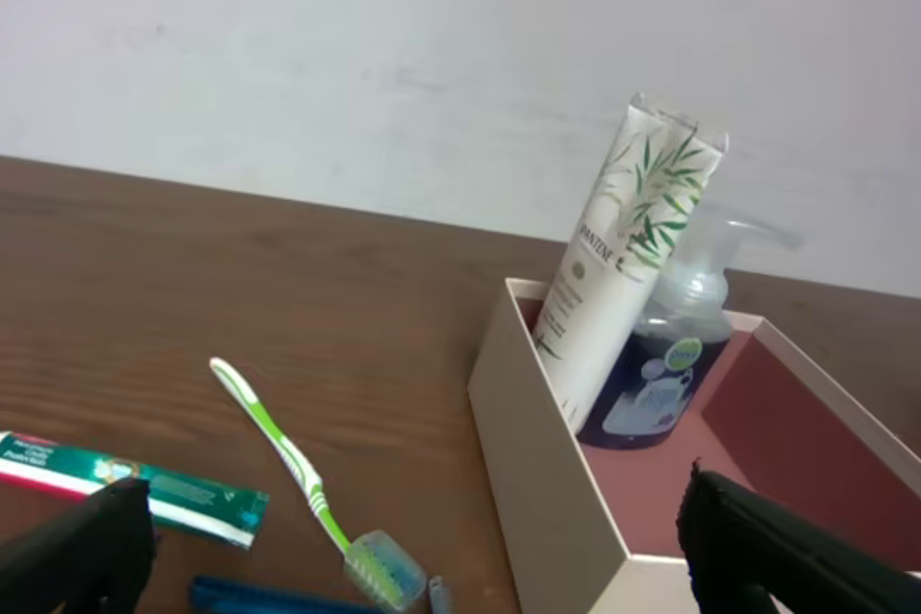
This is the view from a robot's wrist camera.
**Question:** From the camera's perspective, is 'to the left of the toothpaste tube' a wrong description of where the bottle at pixel <666, 154> is?
Options: no | yes
**Answer:** yes

**Question:** Going by the picture, should the bottle at pixel <666, 154> be shifted right or left to make it more off-centre?
Options: left | right
**Answer:** right

**Question:** For someone facing the lens head-on, which arm, left or right, would have to reach across their body to touch the toothpaste tube?
Options: left | right
**Answer:** left

**Question:** Ranked by vertical place in the image, with rank 1 nearest the top edge, which of the bottle at pixel <666, 154> or the toothpaste tube has the higher-numbered rank?
Options: the toothpaste tube | the bottle
**Answer:** the toothpaste tube

